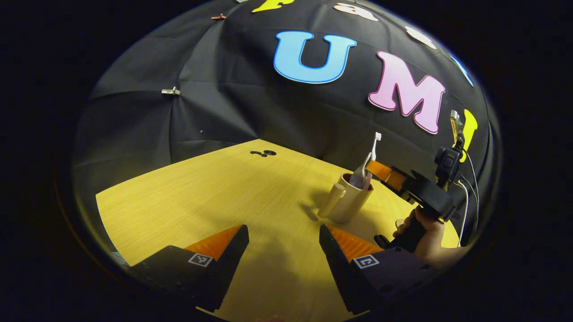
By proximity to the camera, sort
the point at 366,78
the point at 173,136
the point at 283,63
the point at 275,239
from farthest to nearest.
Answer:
the point at 173,136 → the point at 283,63 → the point at 366,78 → the point at 275,239

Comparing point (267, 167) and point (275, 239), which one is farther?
point (267, 167)

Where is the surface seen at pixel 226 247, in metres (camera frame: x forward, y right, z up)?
(0.090, -0.047, -0.076)

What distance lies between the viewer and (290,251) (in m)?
0.180

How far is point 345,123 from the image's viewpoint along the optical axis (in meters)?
0.494

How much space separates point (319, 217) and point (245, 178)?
0.204 m

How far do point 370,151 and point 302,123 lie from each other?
0.307 m

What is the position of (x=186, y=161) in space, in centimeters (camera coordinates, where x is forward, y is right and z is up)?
(34.4, -28.9, 0.9)

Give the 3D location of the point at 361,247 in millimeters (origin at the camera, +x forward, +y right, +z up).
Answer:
(84, 61, -76)

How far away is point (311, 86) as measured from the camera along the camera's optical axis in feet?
1.527

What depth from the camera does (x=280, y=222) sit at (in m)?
0.237

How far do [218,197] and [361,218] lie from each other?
1.067 ft

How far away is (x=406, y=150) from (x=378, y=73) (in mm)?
358

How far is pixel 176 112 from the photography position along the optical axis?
496 mm

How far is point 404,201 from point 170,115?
110.5 centimetres

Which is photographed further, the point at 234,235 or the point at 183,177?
the point at 183,177

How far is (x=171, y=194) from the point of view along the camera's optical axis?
21.4cm

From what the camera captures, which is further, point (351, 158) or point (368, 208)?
point (351, 158)

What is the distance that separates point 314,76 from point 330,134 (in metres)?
0.271

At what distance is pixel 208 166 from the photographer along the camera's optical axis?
354 mm

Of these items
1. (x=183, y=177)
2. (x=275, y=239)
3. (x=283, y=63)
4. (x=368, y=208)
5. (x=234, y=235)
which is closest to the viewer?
(x=234, y=235)

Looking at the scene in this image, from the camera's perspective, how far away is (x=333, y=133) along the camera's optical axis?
53.3 cm

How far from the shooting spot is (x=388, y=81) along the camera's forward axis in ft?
1.097
